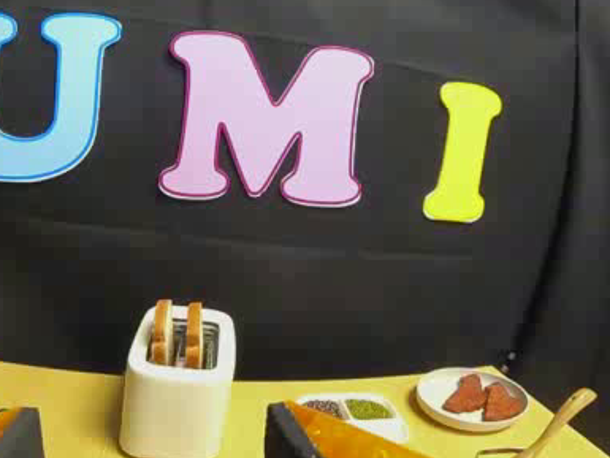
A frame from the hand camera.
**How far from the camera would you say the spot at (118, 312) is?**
771mm.

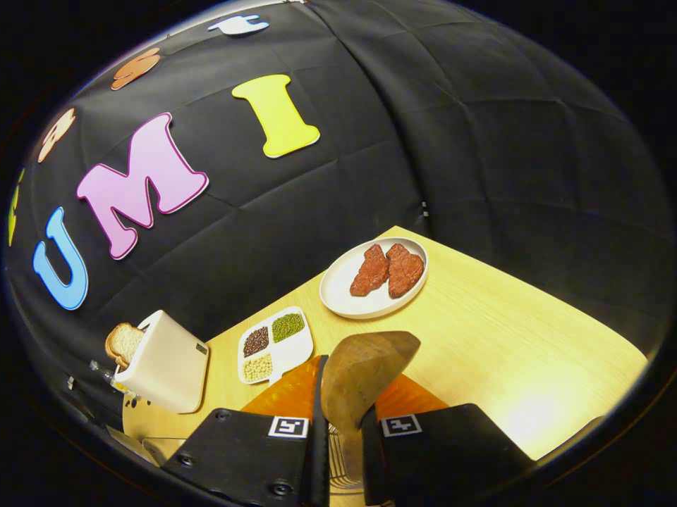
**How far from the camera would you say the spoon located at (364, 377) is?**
73mm.

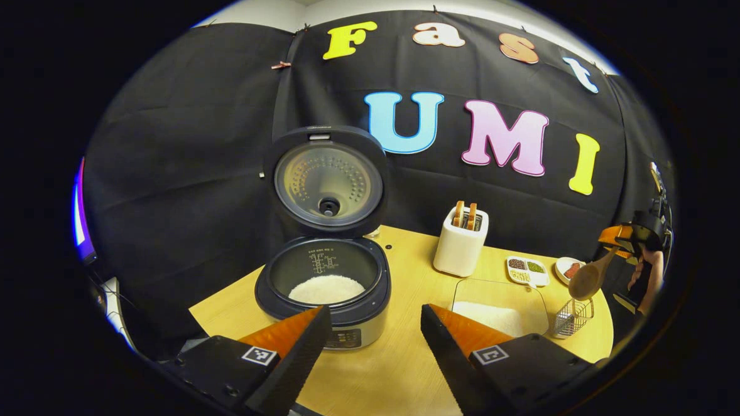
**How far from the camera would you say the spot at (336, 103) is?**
835mm.

